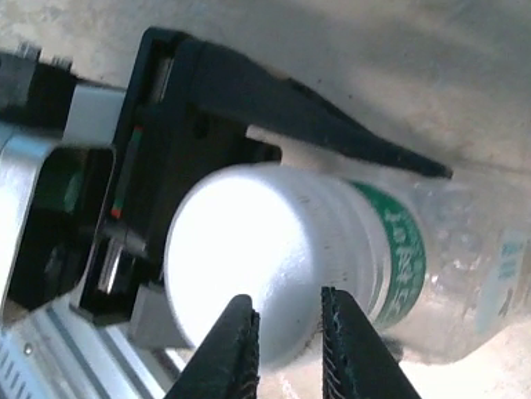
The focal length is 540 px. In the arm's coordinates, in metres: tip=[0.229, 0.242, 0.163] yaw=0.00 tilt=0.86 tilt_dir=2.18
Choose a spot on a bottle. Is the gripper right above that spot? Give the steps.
Bottle: at (454, 253)
Going straight down, the gripper lands at: (291, 322)
Offset right in the image ~ 0.008 m
Offset up in the image ~ 0.010 m
Image right, in the arm's axes = (cos(yaw), sin(yaw)) = (cos(0.00), sin(0.00)) = (1.000, 0.000)
Image up, in the arm's axes = (-sin(yaw), cos(yaw)) = (0.000, 1.000)
Move = offset right * image right + offset up * image up = 0.008 * (1.000, 0.000) + 0.010 * (0.000, 1.000) = (0.008, 0.010) m
New position = tip + move = (0.229, 0.242) + (0.008, 0.010) = (0.237, 0.252) m
Distance to move = sqrt(0.008**2 + 0.010**2) = 0.013 m
Lined up (within 0.02 m)? 0.013 < 0.02, so yes
